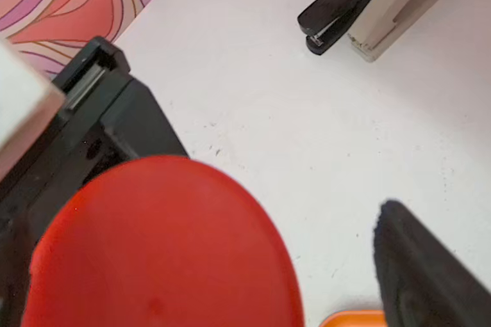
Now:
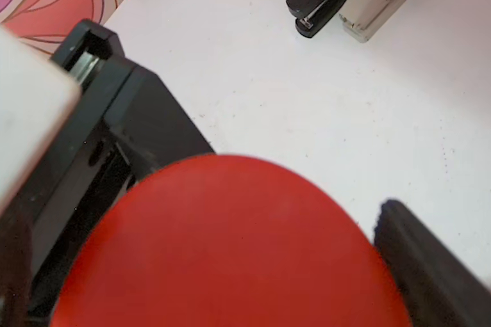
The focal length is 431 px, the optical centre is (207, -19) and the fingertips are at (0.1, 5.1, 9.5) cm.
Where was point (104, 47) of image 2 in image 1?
[110, 61]
